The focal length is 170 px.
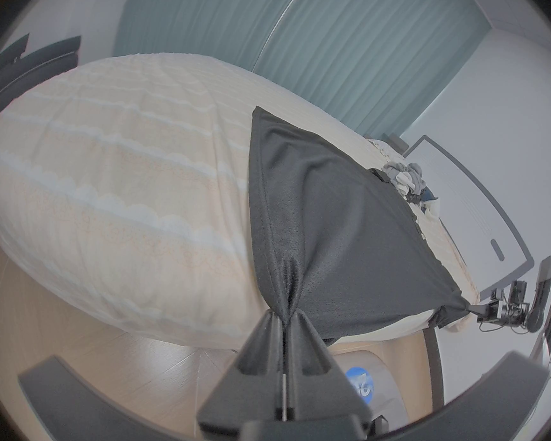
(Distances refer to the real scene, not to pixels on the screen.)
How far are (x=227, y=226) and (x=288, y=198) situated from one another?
76 millimetres

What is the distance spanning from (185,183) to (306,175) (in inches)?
6.53

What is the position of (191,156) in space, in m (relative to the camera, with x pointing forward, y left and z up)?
(0.167, 0.094, 0.071)

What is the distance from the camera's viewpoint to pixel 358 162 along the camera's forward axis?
52.7 centimetres

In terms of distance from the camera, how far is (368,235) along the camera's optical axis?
230 millimetres

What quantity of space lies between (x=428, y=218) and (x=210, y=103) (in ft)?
3.573

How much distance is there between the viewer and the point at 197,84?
0.315 m

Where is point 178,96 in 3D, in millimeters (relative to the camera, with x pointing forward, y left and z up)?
(240, 184, 232)

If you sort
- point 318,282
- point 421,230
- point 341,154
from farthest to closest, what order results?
1. point 421,230
2. point 341,154
3. point 318,282

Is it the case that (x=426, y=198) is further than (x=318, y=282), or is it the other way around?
(x=426, y=198)

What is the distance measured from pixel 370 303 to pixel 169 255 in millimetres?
201

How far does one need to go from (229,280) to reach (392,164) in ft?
2.772

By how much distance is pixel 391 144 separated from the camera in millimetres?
1507

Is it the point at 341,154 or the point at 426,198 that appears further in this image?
the point at 426,198

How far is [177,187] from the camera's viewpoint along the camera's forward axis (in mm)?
136

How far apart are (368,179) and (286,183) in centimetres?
30.9

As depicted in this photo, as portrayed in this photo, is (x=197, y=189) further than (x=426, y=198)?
No

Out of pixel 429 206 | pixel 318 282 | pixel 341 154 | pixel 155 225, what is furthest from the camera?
pixel 429 206

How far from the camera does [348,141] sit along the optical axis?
0.697 meters

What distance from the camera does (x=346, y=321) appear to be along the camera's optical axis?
0.436ft

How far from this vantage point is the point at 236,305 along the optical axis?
11.7 centimetres

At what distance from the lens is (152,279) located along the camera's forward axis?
9.6 cm

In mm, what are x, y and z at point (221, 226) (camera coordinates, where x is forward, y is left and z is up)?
(136, 46, -5)
